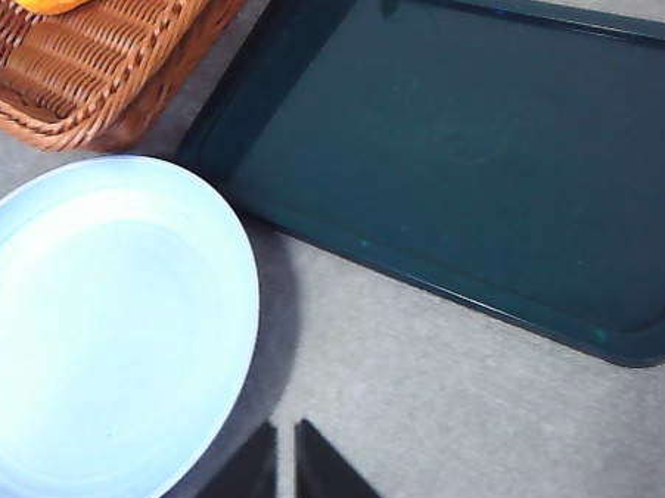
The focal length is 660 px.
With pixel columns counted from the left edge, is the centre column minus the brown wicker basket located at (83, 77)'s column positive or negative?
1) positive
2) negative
1)
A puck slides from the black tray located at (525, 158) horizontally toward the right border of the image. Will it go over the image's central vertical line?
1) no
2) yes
1)
